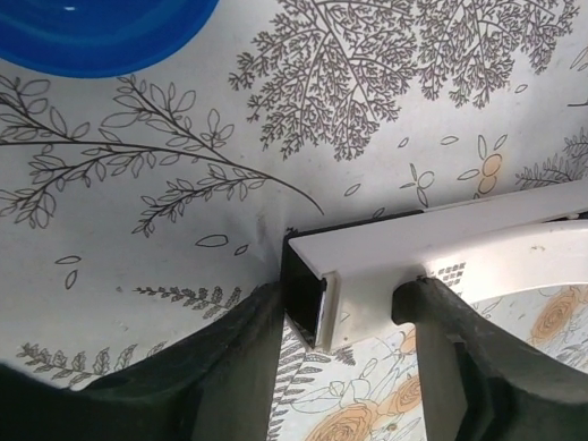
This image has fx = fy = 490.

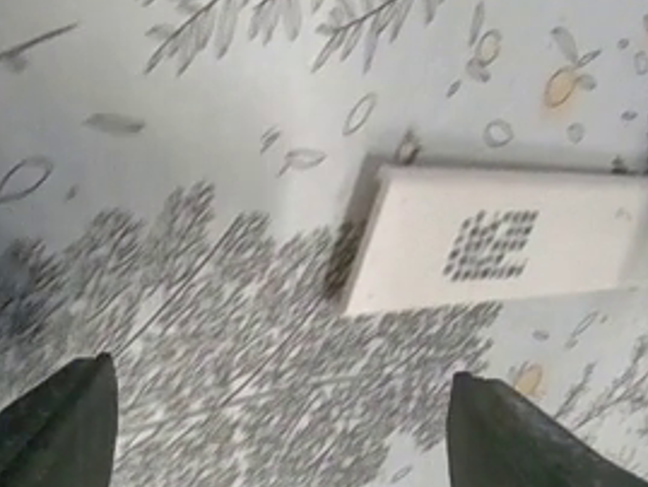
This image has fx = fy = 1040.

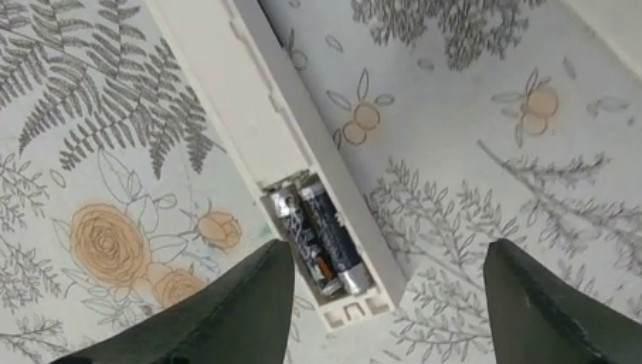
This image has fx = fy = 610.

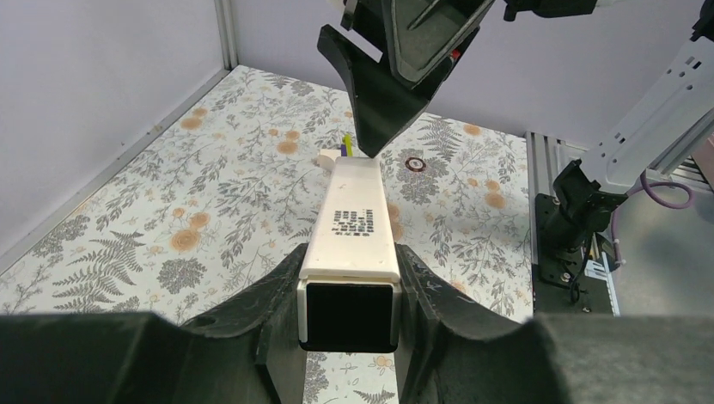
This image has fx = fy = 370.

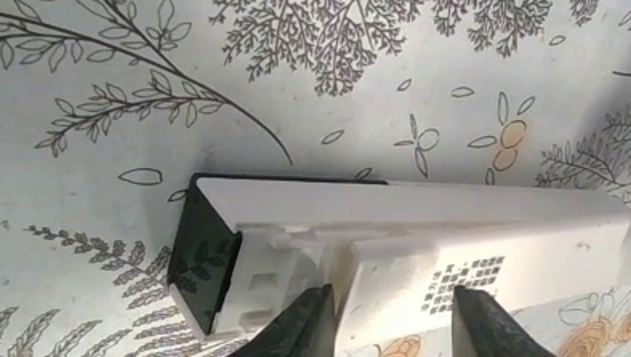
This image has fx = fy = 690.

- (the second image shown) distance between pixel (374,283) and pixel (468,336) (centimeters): 4.6
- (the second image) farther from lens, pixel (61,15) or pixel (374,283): pixel (374,283)
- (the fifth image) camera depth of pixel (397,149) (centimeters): 17.4
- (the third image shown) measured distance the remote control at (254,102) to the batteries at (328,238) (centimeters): 5.3
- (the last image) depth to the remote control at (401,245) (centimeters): 15.0
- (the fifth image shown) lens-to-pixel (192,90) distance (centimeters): 13.9
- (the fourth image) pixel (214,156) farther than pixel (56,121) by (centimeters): 14.7
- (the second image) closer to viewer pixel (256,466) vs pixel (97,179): pixel (97,179)
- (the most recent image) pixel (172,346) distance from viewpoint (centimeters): 17.0
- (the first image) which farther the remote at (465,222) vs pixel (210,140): remote at (465,222)
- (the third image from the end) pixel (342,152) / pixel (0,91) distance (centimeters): 15.2
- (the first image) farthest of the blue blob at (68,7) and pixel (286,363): pixel (286,363)
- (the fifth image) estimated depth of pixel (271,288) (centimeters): 14.0
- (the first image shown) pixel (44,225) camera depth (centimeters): 11.2
